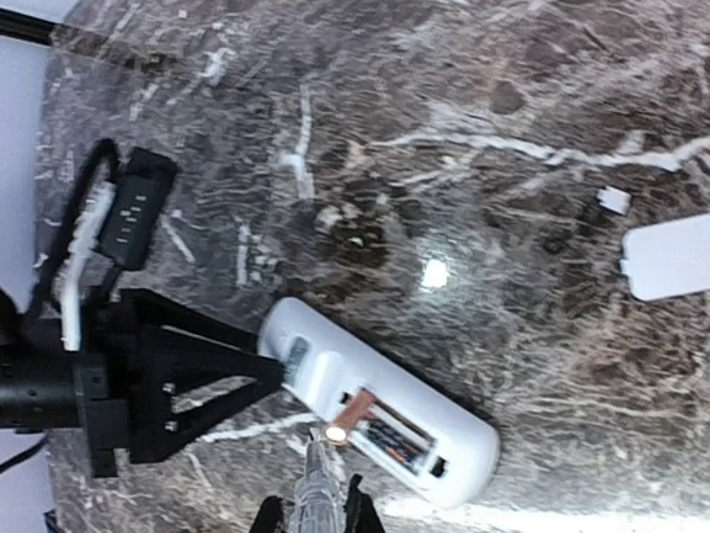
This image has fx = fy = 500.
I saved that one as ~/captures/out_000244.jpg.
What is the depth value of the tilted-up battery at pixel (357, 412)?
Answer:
22.3 centimetres
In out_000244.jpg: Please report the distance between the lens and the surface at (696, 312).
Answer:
16.0 centimetres
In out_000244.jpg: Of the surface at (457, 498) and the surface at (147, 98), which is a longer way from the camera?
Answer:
The surface at (147, 98)
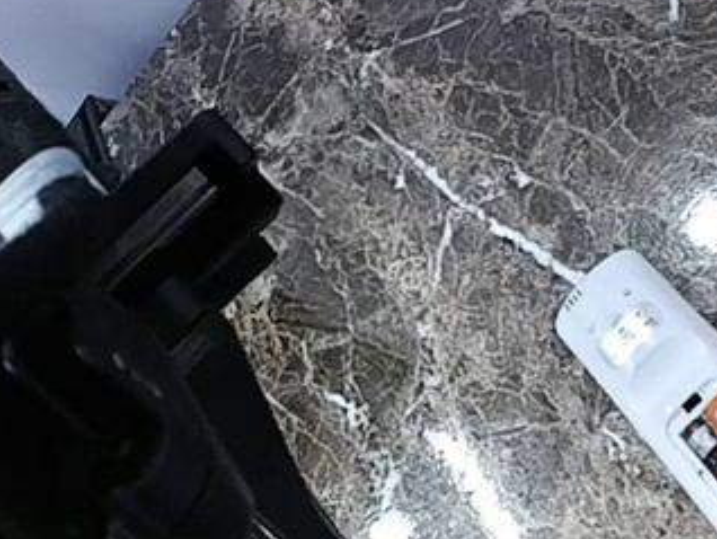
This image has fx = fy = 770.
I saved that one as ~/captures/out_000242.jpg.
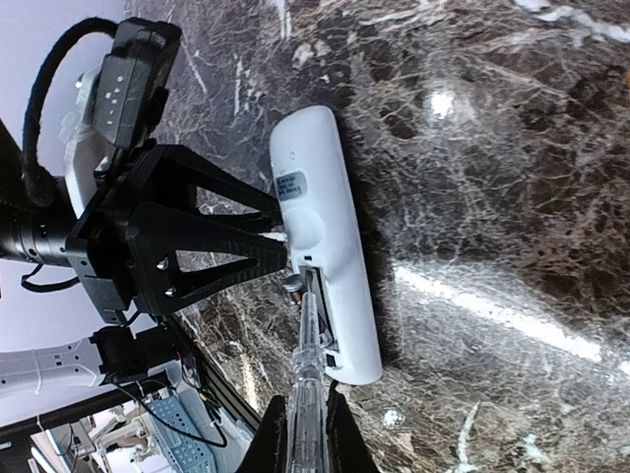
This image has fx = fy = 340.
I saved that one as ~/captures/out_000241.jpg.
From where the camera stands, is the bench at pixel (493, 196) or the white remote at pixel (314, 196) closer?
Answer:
The bench
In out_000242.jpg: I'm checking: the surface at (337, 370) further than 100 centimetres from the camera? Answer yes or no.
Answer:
No
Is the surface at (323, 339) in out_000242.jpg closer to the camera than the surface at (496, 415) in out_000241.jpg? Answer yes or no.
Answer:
No
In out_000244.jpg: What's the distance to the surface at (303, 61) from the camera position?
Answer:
28.0 centimetres
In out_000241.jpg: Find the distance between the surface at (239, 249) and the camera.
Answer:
16.1 centimetres
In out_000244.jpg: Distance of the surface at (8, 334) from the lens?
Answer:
18.6 centimetres
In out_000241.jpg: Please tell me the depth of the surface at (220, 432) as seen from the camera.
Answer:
46.3 centimetres
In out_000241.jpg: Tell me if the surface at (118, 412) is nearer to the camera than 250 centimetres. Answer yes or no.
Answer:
Yes
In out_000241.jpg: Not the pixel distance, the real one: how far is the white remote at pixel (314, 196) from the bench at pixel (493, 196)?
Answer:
7.5 centimetres
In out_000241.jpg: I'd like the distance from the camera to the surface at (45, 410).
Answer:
54.2 centimetres
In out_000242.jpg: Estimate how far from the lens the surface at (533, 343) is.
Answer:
31.7 centimetres
